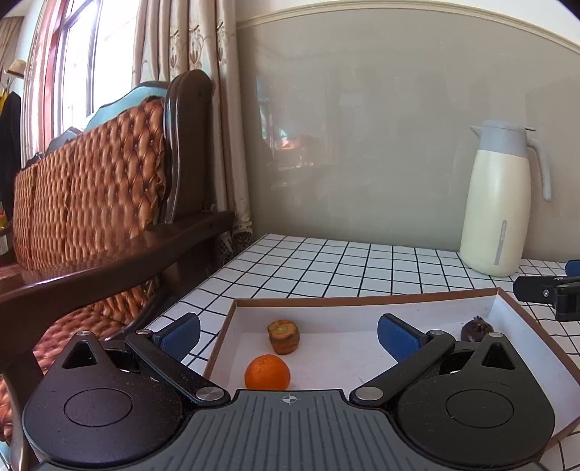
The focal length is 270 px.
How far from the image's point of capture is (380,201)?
573 mm

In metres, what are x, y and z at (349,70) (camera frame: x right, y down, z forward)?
(0.131, -0.394, 0.492)

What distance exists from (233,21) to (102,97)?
885 mm

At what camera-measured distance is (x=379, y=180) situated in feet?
1.834

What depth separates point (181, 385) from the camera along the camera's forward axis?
0.063 metres

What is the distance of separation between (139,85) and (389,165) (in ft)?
2.222

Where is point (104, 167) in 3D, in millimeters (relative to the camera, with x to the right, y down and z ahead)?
(-480, -216, 564)

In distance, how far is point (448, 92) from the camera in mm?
431

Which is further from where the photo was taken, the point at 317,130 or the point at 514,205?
the point at 317,130

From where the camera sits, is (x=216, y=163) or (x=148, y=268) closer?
(x=148, y=268)

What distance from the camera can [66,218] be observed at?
67.9 centimetres

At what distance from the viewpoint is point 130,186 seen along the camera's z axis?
52.5 centimetres

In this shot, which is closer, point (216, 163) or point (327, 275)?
point (327, 275)

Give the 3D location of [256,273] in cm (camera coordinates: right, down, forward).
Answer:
(-5.8, 3.9, 46.4)

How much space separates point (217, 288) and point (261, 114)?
0.432 meters

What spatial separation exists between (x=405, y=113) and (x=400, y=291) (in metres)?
0.376

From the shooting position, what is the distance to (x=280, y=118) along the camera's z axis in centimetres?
58.6

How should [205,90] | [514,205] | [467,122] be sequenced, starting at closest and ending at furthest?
[514,205]
[467,122]
[205,90]

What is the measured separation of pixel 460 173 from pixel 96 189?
891 mm

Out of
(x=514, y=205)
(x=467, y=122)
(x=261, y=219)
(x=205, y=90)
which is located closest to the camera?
(x=514, y=205)

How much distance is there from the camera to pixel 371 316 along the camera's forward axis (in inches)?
11.38

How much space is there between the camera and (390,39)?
0.429 metres

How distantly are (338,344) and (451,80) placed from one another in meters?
0.565
